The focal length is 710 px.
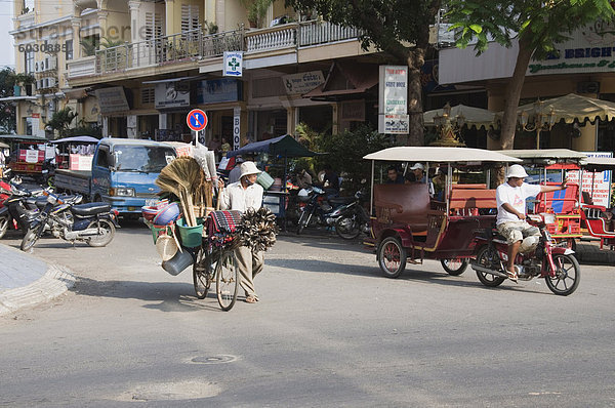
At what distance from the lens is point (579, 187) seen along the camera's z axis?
13.2 m

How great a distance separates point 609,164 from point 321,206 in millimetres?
7106

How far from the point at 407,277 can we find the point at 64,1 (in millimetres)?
45813

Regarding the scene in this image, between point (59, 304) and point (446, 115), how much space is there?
11.2m

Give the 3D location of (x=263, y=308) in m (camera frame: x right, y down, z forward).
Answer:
(-0.54, 1.29, 8.79)

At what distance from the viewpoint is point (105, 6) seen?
4038 centimetres

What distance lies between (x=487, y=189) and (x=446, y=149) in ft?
6.68

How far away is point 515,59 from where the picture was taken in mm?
19125

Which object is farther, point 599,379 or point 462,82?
point 462,82

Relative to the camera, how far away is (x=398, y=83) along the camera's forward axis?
16219 mm

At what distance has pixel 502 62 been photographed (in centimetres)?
1945

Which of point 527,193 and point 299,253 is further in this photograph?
point 299,253

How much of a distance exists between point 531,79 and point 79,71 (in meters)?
27.7

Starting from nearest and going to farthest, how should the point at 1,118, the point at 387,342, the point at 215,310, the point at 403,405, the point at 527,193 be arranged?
the point at 403,405 < the point at 387,342 < the point at 215,310 < the point at 527,193 < the point at 1,118

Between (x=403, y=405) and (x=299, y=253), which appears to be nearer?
(x=403, y=405)

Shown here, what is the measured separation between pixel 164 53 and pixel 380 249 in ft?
79.7

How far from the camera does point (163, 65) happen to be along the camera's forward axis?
33.0 m

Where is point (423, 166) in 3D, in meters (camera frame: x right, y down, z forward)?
(2.59, -0.83, 15.78)

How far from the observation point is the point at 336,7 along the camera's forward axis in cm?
1666

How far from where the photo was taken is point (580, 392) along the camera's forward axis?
210 inches

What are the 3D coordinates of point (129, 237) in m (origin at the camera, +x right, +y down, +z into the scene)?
(-4.26, 0.80, 16.97)

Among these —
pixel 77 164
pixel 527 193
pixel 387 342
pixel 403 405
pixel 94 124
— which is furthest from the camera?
pixel 94 124

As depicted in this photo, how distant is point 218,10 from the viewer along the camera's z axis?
31516 millimetres
